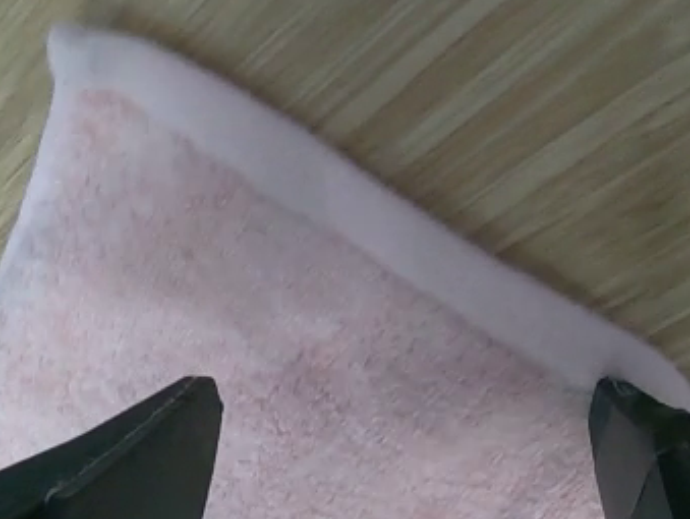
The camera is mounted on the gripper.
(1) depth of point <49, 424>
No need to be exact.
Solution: 8 in
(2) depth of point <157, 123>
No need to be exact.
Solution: 6 in
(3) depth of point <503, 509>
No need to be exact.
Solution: 7 in
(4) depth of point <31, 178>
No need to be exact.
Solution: 7 in
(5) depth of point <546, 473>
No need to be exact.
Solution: 6 in
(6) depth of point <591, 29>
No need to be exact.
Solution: 5 in
